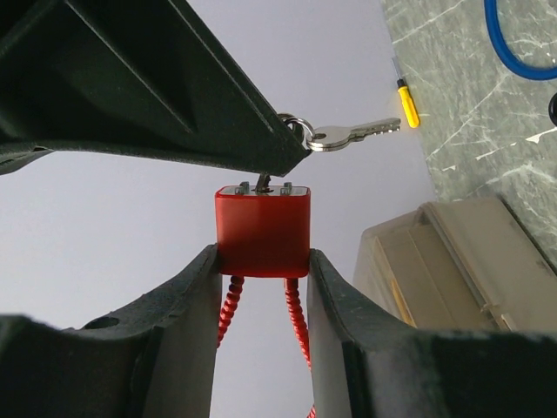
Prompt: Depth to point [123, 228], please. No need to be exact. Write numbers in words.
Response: Sixty-six centimetres

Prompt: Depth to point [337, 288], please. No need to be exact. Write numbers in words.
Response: Ten centimetres

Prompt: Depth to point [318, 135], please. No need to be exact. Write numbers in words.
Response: Thirteen centimetres

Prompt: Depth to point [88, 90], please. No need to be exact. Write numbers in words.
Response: Twelve centimetres

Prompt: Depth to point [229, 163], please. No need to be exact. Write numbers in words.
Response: Thirteen centimetres

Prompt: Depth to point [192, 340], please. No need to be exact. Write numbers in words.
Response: Nine centimetres

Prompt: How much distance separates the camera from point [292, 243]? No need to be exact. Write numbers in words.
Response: Thirteen centimetres

